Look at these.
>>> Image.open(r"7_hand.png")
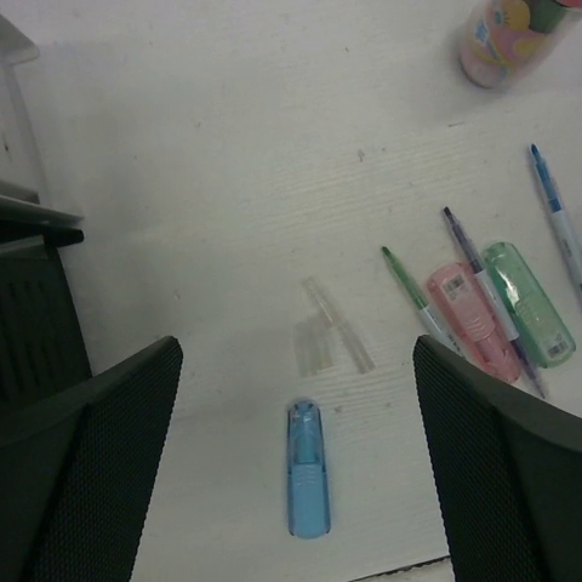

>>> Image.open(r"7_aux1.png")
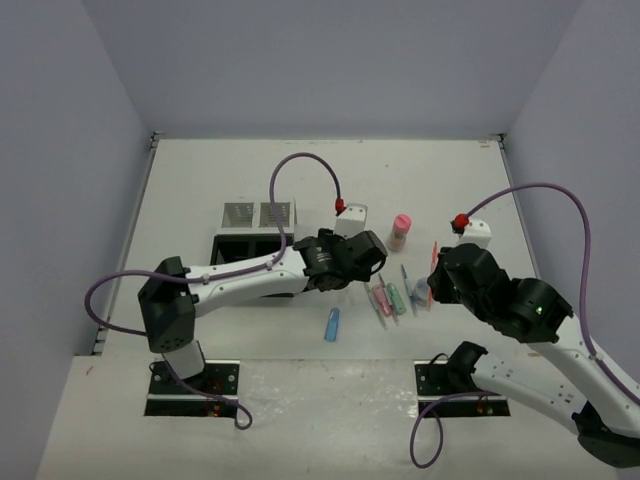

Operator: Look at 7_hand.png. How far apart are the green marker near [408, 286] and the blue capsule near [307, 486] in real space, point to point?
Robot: about 13.9 centimeters
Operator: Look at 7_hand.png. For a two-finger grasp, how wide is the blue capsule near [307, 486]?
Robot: about 2.3 centimeters
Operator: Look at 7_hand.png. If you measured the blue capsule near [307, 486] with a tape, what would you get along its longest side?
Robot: about 8.6 centimeters
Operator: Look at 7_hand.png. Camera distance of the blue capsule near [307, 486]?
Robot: about 29.2 centimeters
